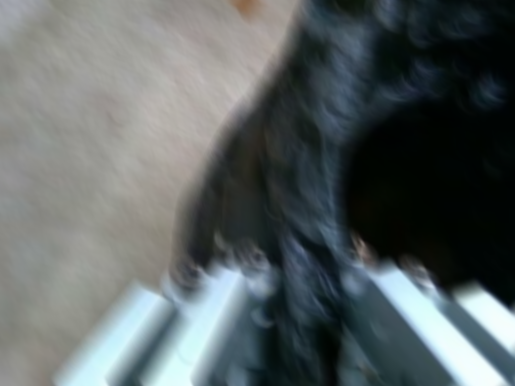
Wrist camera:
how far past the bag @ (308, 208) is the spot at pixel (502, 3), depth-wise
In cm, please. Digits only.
6.8

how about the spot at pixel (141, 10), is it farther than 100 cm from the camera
No.

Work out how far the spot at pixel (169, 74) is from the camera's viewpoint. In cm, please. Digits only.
60.2

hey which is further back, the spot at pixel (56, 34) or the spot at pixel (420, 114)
spot at pixel (56, 34)

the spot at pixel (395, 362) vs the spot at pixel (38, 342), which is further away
spot at pixel (38, 342)

